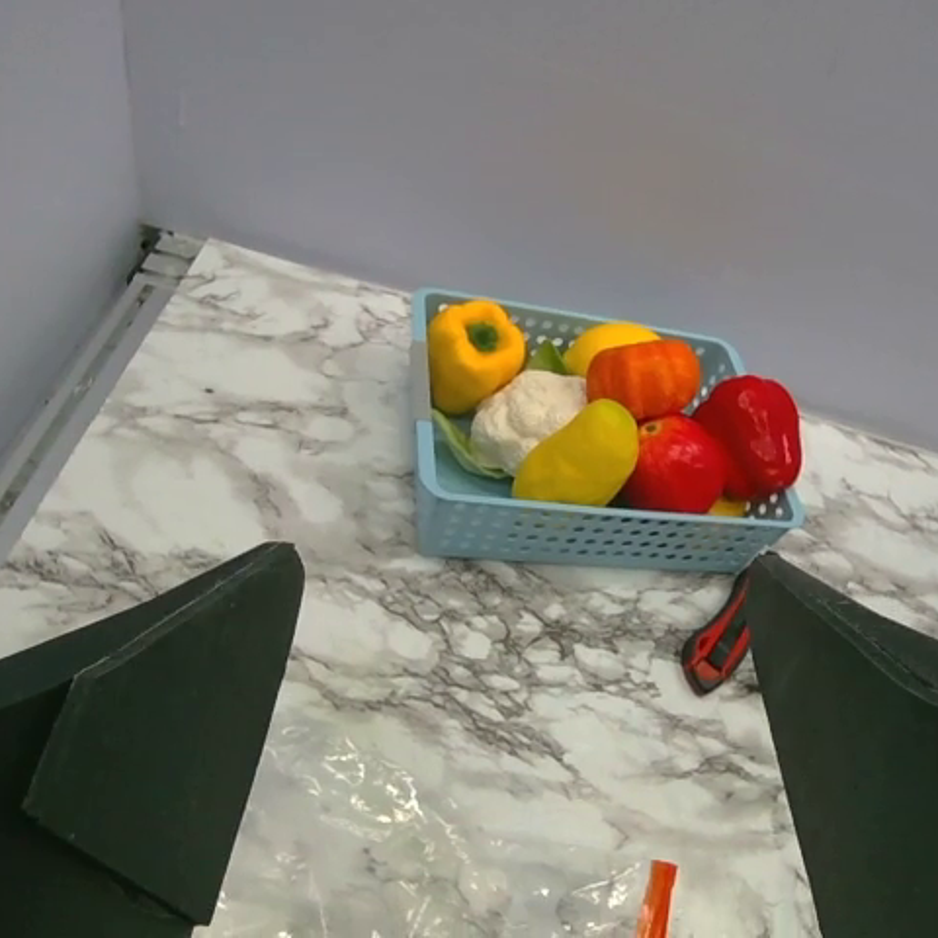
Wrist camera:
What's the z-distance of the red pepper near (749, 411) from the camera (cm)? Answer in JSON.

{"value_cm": 57.3}

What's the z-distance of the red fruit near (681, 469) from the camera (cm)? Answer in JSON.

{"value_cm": 54.1}

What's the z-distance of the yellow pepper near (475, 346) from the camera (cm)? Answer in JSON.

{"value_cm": 59.2}

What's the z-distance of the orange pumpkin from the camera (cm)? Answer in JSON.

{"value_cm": 54.3}

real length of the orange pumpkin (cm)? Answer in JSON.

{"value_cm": 8.6}

